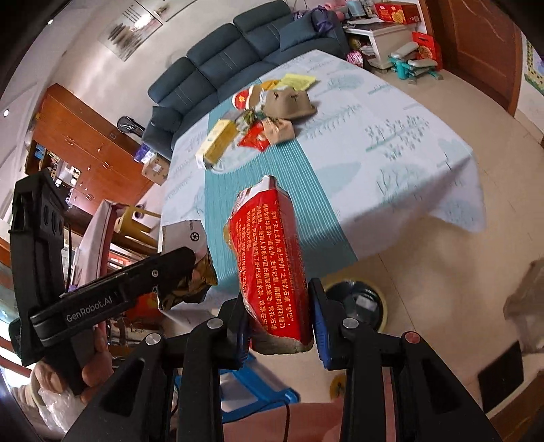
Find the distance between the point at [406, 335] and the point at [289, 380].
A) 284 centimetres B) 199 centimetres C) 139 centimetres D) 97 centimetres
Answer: D) 97 centimetres
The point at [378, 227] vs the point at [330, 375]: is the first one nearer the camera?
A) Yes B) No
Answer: A) Yes
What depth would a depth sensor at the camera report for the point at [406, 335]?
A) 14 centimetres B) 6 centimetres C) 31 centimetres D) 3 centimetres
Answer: B) 6 centimetres
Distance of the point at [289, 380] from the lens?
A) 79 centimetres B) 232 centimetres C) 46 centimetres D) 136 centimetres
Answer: A) 79 centimetres
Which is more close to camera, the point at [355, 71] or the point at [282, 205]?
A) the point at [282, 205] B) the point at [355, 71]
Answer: A) the point at [282, 205]
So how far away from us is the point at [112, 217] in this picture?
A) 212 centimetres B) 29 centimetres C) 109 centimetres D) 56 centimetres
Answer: C) 109 centimetres
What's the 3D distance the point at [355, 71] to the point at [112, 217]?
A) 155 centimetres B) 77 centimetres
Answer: A) 155 centimetres
